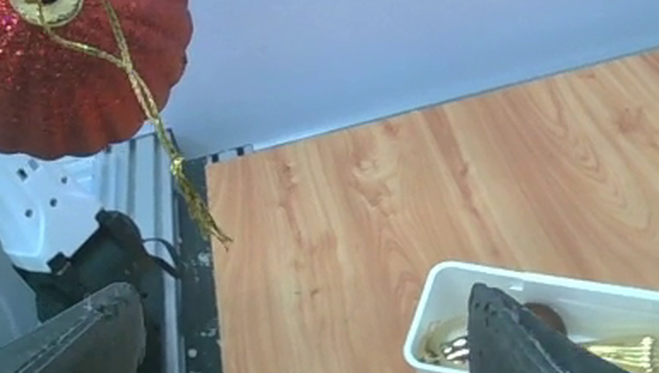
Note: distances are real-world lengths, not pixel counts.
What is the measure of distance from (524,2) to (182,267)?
1.581ft

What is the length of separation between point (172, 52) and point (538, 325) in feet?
0.268

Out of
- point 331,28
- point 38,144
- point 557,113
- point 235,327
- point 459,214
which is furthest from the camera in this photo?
point 331,28

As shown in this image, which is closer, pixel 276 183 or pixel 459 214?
pixel 459 214

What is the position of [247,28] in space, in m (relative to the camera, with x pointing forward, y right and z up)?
(0.805, -0.089, 0.171)

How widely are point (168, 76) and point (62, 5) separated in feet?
0.084

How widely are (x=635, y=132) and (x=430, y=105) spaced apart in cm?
25.5

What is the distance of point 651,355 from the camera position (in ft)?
1.682

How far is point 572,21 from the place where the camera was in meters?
0.867

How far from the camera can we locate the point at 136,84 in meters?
0.134

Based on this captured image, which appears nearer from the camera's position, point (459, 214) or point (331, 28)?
point (459, 214)

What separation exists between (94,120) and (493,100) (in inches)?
27.95

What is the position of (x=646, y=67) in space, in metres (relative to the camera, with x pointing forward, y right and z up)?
(0.798, 0.343, 0.128)

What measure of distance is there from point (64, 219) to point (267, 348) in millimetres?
202

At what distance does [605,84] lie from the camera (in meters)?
0.790

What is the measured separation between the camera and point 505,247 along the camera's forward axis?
647 millimetres

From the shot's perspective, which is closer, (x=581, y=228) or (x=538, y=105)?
(x=581, y=228)

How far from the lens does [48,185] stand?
1.646 ft

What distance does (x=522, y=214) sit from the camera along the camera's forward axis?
67.1cm

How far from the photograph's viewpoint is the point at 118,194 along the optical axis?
2.599ft

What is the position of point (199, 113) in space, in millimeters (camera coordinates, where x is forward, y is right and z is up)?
(864, -152, 84)

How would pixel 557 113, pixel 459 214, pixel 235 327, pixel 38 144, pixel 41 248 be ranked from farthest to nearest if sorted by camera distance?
pixel 557 113 > pixel 459 214 > pixel 235 327 > pixel 41 248 > pixel 38 144

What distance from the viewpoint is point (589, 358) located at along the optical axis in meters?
0.102
